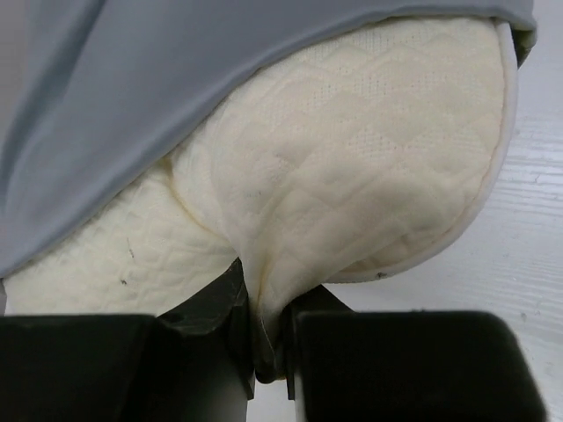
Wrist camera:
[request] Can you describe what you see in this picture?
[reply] My black gripper is pinching a cream quilted item that looks like a pillow, with smooth grey fabric draped over part of it and a pale surface behind.
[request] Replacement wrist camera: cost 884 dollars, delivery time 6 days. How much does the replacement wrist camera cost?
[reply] The replacement wrist camera costs 884 dollars.
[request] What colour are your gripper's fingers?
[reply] My gripper's fingers are black.
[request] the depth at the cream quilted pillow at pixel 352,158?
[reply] 9.3 cm
